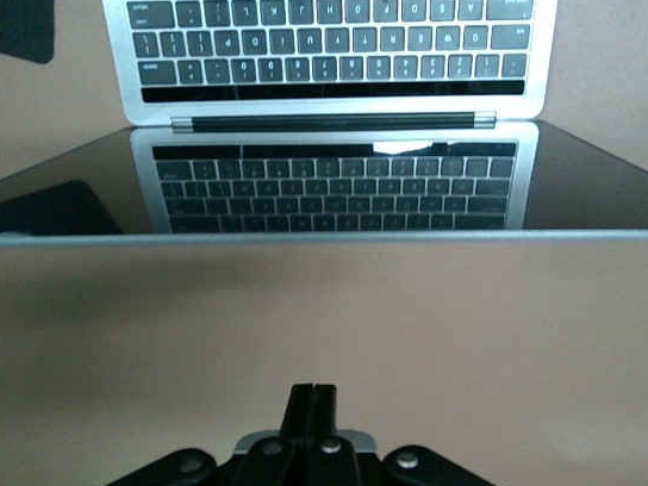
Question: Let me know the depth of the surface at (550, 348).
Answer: Around 40.8 centimetres

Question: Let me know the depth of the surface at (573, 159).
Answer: Around 23.6 centimetres

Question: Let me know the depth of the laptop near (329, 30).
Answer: Around 31.0 centimetres

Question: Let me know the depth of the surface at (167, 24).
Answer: Around 31.4 centimetres

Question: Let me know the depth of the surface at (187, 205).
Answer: Around 21.0 centimetres

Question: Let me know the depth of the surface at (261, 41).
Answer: Around 31.5 centimetres

